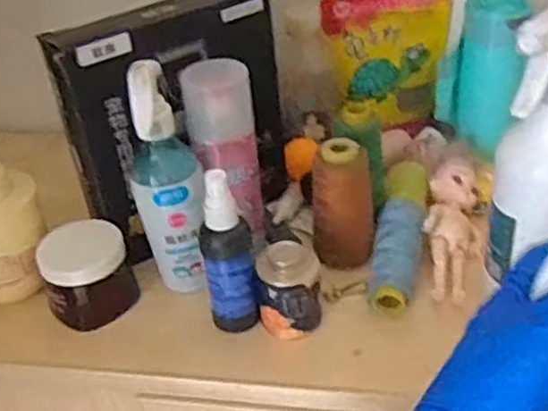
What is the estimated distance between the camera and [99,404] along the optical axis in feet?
1.791

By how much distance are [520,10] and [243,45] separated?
0.236 meters

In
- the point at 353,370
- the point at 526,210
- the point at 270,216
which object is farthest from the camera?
the point at 270,216

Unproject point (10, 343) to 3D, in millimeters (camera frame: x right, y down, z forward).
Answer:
(-209, 109, 551)

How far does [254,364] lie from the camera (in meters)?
0.520

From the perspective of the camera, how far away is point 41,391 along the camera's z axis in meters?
0.544

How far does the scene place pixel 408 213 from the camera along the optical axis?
0.572 m

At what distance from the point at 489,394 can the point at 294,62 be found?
44.4cm

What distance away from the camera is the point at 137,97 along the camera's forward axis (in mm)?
477

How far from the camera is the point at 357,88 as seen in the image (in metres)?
0.701

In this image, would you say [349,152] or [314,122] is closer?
[349,152]

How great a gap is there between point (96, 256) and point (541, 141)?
333 millimetres

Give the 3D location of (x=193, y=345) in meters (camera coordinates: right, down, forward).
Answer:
(-0.061, 0.106, 0.536)

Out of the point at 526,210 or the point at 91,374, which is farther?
the point at 91,374

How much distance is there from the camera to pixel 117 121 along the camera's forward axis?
1.773 ft

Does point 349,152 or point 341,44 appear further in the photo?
point 341,44

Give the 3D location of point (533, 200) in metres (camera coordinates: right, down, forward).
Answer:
(0.164, -0.003, 0.457)

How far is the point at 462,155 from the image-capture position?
2.067ft

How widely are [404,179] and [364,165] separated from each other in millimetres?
90

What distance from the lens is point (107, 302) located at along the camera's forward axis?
55.7cm

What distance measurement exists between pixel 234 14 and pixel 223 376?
0.915 feet

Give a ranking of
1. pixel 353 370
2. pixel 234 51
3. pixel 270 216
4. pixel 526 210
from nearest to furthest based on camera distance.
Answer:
1. pixel 526 210
2. pixel 353 370
3. pixel 234 51
4. pixel 270 216

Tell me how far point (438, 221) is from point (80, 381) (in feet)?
1.011
